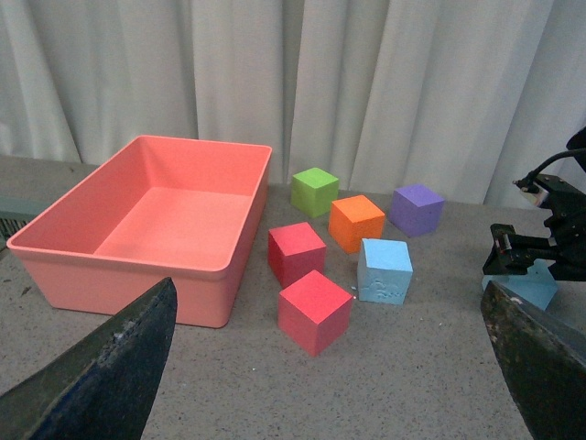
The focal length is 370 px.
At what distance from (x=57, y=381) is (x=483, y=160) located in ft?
2.38

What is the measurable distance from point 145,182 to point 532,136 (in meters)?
0.70

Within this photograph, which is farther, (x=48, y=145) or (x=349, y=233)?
(x=48, y=145)

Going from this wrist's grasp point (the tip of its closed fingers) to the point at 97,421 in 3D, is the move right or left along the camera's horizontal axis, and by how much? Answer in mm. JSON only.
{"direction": "left", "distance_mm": 47}

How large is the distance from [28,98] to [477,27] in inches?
31.69

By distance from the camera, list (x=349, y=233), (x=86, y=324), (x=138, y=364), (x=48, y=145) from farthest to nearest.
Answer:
(x=48, y=145) > (x=349, y=233) > (x=86, y=324) > (x=138, y=364)

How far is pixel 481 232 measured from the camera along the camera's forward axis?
631mm

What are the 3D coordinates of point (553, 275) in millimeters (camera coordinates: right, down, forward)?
(305, 58, 423)

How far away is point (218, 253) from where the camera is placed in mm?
542

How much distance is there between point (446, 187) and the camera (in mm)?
692

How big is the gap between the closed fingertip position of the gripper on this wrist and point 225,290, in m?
0.30

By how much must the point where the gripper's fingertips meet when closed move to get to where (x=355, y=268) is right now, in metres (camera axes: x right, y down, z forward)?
(0.082, 0.043, 0.431)

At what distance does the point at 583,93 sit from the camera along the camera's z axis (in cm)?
58.0

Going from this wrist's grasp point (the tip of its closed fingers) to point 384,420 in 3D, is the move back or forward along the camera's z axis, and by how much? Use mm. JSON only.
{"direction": "forward", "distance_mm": 249}

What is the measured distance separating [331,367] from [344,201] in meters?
0.27

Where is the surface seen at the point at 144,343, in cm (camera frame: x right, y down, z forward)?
(-3.3, 2.6, 8.1)

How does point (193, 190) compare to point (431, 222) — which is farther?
point (193, 190)

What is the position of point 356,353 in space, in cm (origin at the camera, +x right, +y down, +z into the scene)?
(7.2, 14.4, 41.2)

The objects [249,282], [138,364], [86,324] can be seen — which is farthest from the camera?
[249,282]

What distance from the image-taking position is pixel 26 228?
1.301ft

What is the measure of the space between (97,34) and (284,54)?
34.4 centimetres

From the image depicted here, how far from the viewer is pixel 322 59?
0.59 m

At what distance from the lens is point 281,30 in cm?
59.1

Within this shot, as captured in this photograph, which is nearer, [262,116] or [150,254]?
[150,254]

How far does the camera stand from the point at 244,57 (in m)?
0.61

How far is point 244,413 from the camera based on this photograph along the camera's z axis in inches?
13.68

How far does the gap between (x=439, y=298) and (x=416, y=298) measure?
0.107 ft
